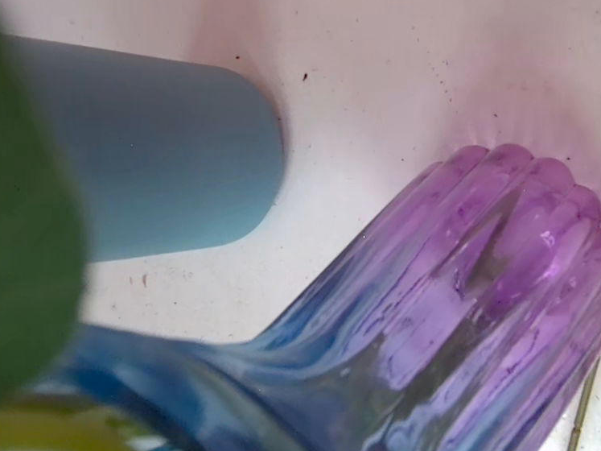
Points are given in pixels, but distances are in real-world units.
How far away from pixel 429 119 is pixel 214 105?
108 millimetres

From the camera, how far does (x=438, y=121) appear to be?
27.2cm

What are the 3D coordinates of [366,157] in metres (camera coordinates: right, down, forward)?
(0.037, -0.035, 0.296)

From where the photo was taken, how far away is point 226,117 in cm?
28.3

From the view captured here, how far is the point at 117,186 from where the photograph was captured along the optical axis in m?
0.234

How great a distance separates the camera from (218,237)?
0.310 meters

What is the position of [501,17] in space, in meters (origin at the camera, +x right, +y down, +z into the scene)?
(0.099, -0.097, 0.248)

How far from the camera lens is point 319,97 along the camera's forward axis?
0.309 meters

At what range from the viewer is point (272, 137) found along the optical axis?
1.014 ft

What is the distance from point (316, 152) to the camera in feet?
1.027

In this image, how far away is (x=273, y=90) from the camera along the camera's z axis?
32.5 cm

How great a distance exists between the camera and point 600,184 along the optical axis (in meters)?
0.230

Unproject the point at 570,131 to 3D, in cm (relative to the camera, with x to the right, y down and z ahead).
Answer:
(12.8, -4.2, 23.5)
